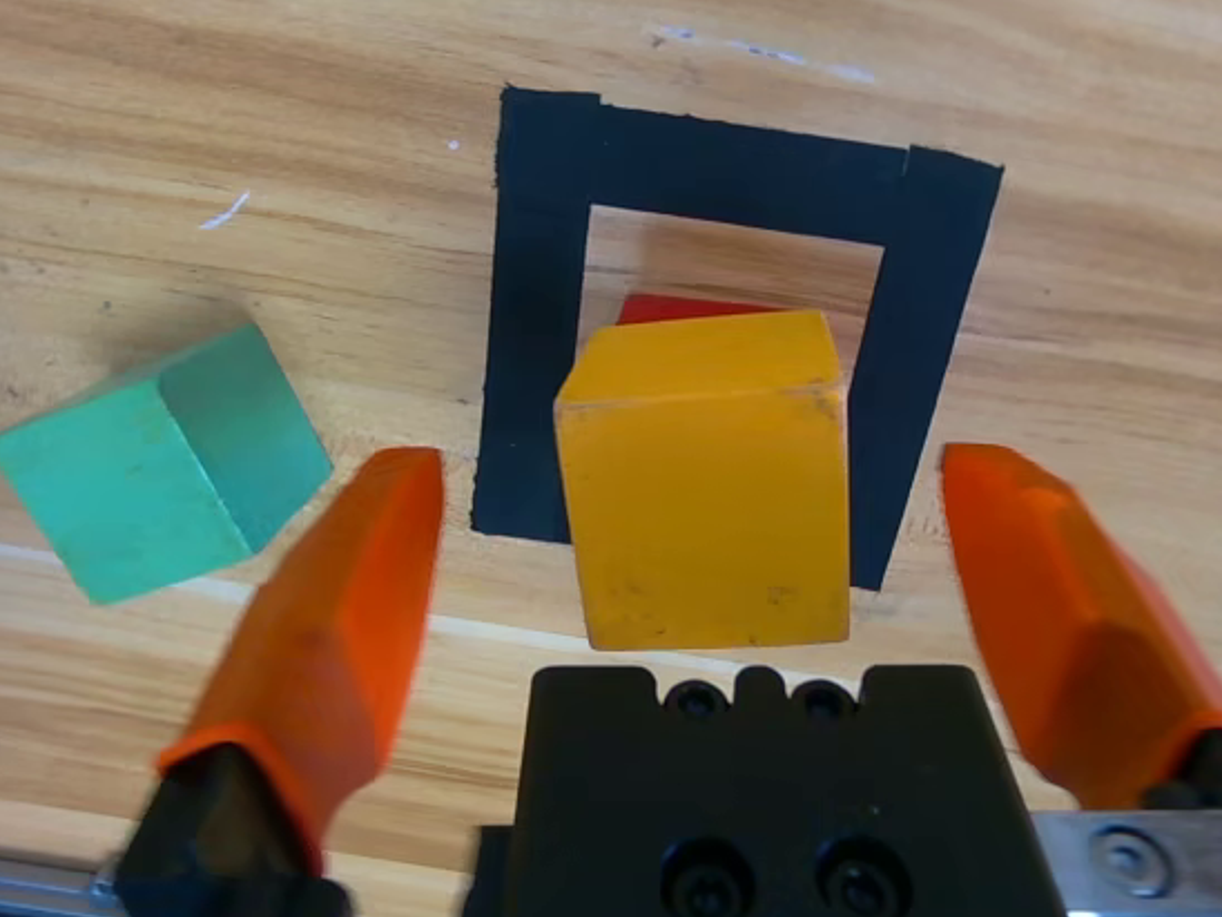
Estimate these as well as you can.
I need to know whether the small solid yellow cube at (696,425) is too wide for fingers that open to 0.8 inches. Is it? True or false? Answer: True
To get to the green cube at (166,474), must the small solid yellow cube at (696,425) move right or left in the picture? Answer: left
